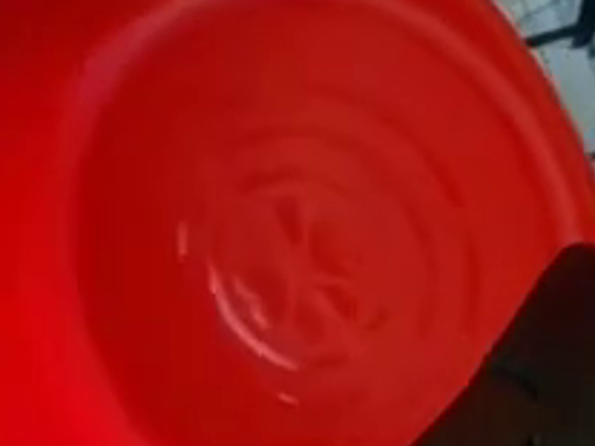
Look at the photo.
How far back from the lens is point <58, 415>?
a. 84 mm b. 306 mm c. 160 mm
c. 160 mm

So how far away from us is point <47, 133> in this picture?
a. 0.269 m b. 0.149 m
b. 0.149 m

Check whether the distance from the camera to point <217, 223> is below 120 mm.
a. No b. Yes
a. No

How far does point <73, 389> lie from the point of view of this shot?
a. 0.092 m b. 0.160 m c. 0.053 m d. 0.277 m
b. 0.160 m

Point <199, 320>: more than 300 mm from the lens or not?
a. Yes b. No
b. No

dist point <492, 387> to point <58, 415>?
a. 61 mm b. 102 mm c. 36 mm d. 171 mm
b. 102 mm

